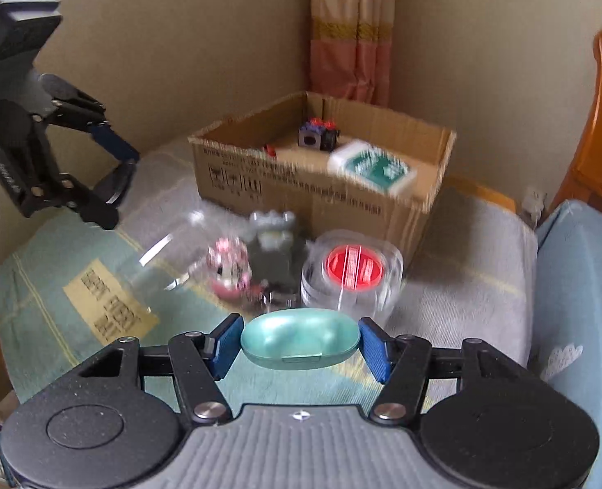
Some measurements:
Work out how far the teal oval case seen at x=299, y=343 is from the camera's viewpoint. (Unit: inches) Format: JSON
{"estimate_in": 4}

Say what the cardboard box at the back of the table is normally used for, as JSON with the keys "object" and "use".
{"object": "cardboard box", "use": "storing or carrying items"}

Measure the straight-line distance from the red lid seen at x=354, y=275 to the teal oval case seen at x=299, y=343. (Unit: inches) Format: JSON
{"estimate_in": 5}

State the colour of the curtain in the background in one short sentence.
The curtain is mostly pink.

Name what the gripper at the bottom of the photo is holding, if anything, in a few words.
A shiny teal oval object

